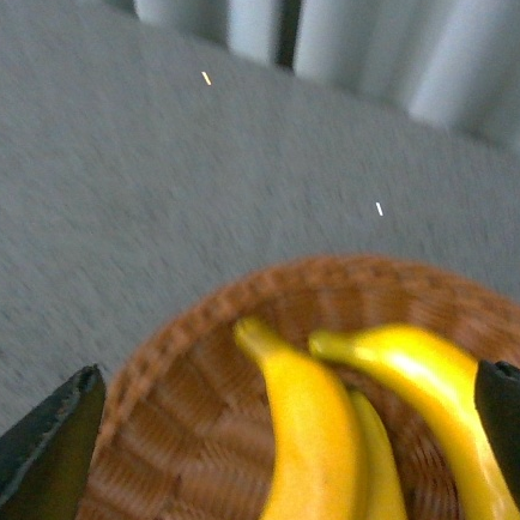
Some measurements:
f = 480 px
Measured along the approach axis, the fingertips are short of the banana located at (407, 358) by 10.2 centimetres.
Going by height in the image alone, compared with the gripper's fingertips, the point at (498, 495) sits lower.
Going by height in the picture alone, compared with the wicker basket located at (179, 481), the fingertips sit higher.
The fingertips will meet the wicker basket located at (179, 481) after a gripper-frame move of 3.6 centimetres left, 13.7 centimetres down and 7.3 centimetres forward.
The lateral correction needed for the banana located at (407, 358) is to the right.
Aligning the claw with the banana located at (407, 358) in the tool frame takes 7.5 centimetres right and 8.4 centimetres down.
